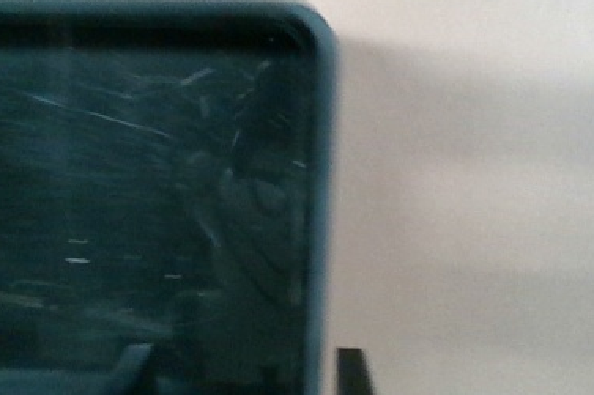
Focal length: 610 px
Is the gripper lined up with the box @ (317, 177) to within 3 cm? no
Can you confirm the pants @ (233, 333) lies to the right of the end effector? I don't see the pants anywhere in the frame.
